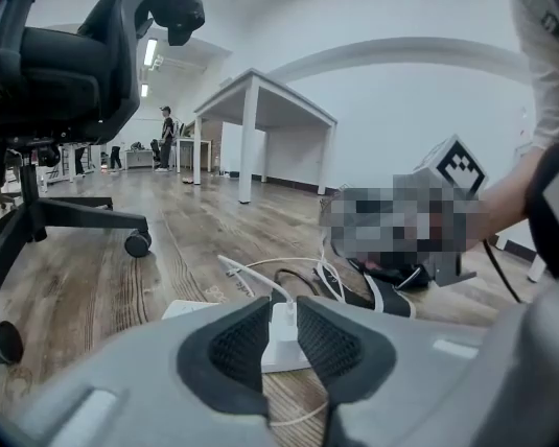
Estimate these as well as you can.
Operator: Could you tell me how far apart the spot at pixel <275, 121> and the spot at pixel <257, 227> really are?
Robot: About 142.2 cm.
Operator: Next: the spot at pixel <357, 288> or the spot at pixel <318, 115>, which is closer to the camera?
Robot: The spot at pixel <357, 288>.
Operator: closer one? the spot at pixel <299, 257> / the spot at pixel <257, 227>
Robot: The spot at pixel <299, 257>.
